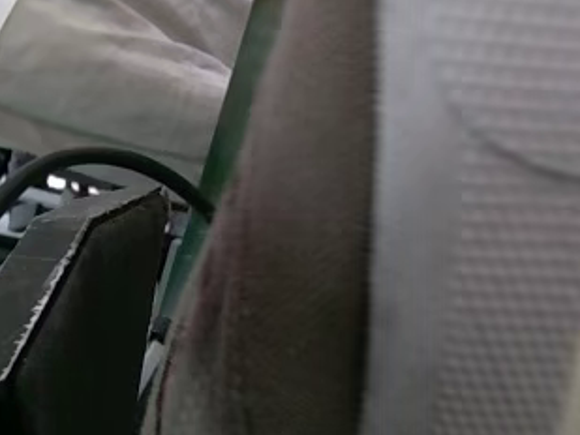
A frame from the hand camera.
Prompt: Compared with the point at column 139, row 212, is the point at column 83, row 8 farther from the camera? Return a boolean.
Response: True

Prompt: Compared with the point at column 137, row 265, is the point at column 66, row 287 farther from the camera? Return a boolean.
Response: False

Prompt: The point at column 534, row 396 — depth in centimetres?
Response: 8.6

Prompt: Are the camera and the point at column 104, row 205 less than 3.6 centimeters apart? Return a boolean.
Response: False

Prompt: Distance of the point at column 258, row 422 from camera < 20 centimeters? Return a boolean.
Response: True

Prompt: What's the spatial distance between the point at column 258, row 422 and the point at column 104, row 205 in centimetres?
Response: 3.4

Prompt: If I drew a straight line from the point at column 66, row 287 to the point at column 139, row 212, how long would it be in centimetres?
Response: 2.2

